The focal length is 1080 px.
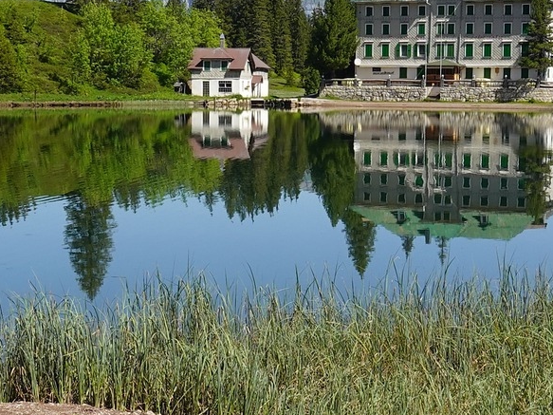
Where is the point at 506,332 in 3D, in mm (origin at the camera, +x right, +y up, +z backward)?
(3095, -1682, -14205)

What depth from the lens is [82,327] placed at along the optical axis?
13337mm

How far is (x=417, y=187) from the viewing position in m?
38.9

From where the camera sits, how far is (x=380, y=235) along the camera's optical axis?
1114 inches

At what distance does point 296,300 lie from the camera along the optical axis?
1526 centimetres

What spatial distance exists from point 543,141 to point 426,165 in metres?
16.1

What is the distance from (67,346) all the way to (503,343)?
219 inches

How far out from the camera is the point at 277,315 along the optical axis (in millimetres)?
14904

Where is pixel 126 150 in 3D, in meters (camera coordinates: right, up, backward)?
(-7.19, 2.70, -53.40)

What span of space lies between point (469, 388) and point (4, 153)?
41.3 metres

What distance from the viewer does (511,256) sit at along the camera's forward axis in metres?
24.6

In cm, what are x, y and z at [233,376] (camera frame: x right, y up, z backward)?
(-47, -190, -1204)

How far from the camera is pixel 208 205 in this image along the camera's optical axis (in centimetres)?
3371

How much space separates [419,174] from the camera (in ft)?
142

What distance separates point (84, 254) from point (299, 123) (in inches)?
2175

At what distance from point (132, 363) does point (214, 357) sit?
1.03 m

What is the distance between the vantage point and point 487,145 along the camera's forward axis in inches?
2282
